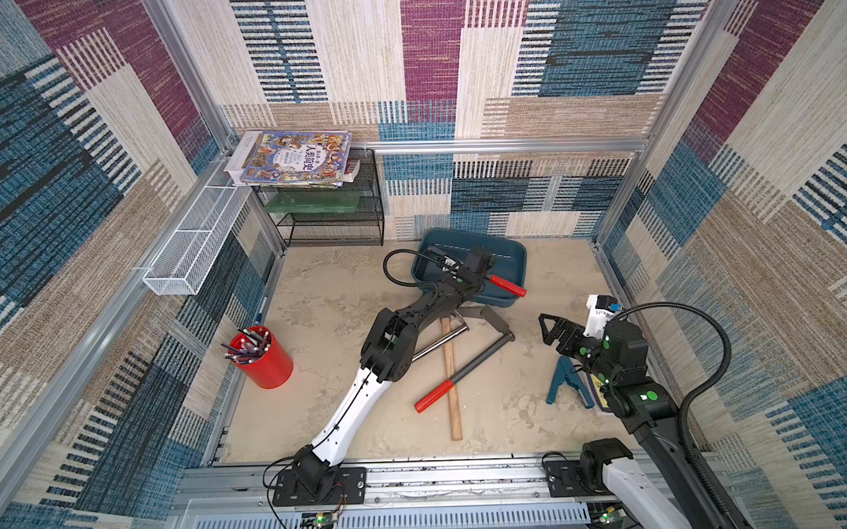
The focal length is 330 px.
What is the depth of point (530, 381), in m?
0.910
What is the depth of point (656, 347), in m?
0.989
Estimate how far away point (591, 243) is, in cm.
125.9
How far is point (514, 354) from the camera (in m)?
0.958
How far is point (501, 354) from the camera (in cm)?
95.2
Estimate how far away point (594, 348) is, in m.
0.650
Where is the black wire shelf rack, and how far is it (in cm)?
(358, 228), 121.6 cm
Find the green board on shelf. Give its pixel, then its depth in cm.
(284, 201), 101.2 cm
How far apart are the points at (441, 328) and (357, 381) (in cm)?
36.8
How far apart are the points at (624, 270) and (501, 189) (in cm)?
50.1
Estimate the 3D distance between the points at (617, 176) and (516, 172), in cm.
32.6
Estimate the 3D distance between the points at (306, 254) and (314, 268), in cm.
9.3
